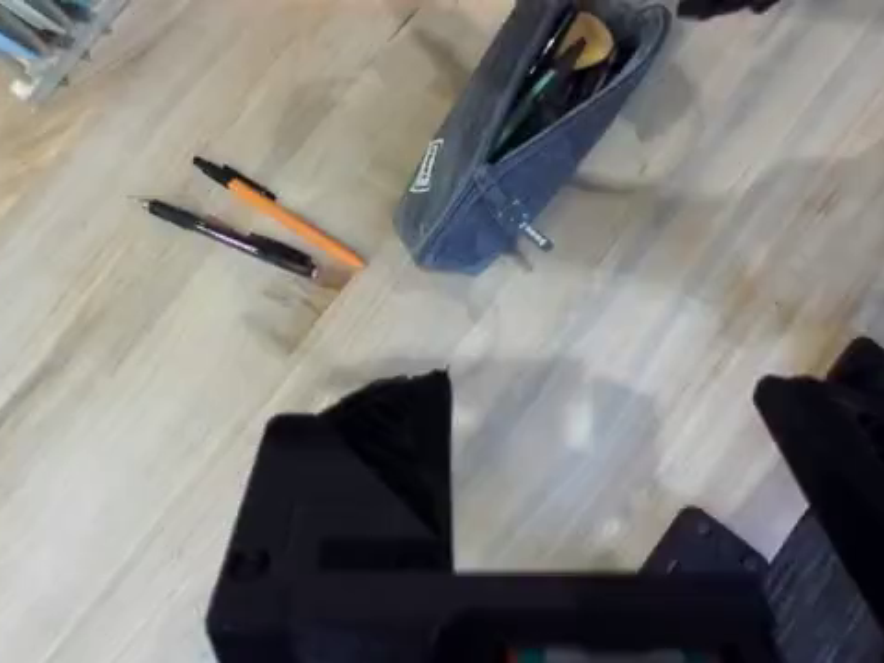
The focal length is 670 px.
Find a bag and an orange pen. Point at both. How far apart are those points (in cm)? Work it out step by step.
Bag: at (512, 166), depth ≈ 40.4 cm
Orange pen: at (284, 218), depth ≈ 48.2 cm
Difference in the image plane ≈ 15.8 cm
Depth difference = 48.2 - 40.4 = 7.8 cm
Straight-line distance = sqrt(difference in the image plane^2 + depth difference^2) = sqrt(15.8^2 + 7.8^2) = 17.6 cm
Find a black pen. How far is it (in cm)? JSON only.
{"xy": [229, 234], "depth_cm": 48.2}
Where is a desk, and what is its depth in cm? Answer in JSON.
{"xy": [643, 350], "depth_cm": 48.5}
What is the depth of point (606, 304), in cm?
48.8
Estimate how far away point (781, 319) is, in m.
0.49
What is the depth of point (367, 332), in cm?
48.2
